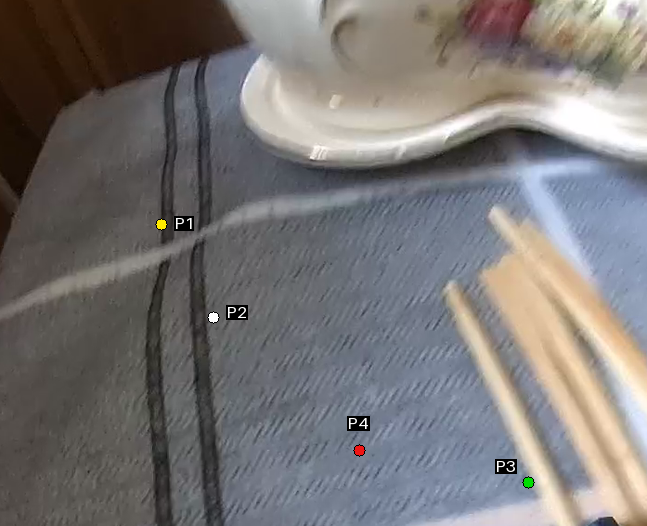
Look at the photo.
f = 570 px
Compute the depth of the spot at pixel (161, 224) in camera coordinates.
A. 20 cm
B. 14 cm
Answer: A. 20 cm
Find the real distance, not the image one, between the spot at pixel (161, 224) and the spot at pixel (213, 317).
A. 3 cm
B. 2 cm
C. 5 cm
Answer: C. 5 cm
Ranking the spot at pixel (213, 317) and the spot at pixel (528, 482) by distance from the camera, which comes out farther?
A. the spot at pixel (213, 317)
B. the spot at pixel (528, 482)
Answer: A. the spot at pixel (213, 317)
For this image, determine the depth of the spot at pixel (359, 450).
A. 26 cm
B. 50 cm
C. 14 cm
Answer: C. 14 cm
